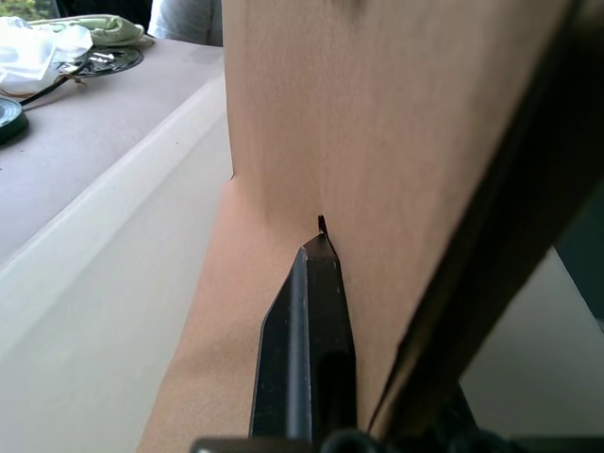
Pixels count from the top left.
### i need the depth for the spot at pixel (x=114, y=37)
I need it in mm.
565 mm

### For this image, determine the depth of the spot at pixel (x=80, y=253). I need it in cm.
23.8 cm

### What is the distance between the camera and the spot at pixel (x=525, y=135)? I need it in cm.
4.4 cm

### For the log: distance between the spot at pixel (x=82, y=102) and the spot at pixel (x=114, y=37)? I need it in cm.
20.3 cm

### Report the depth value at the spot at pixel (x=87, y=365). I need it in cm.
17.9 cm

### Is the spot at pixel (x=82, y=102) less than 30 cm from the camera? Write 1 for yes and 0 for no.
0

